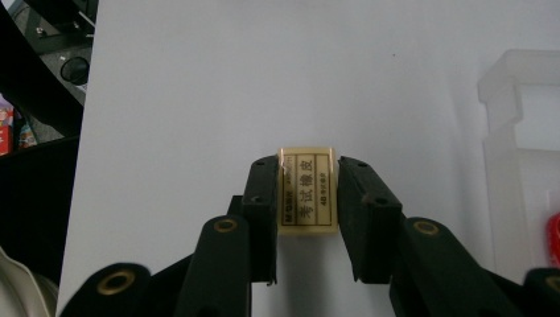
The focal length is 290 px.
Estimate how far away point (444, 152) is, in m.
0.123
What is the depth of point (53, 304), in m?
0.212
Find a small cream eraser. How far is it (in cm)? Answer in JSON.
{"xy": [308, 215], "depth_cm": 9.2}
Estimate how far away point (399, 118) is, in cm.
13.0
